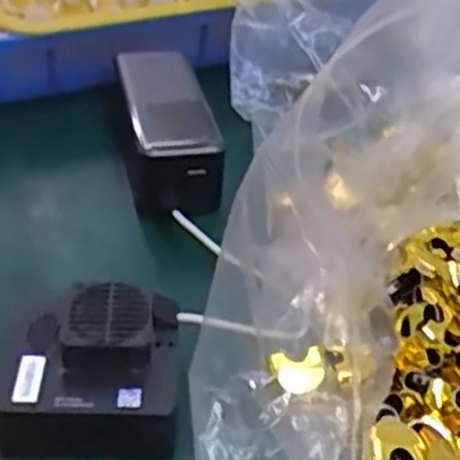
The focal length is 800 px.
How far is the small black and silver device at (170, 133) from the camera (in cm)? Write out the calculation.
Endpoints: (166, 51), (184, 213)
Actual size ≈ 10.8 cm
Apparent size = √((184 - 166)² + (213 - 51)²) = 163 px
Distance from the camera = focal length · actual size / apparent size = 800 · 10.8 / 163 = 53.0 cm
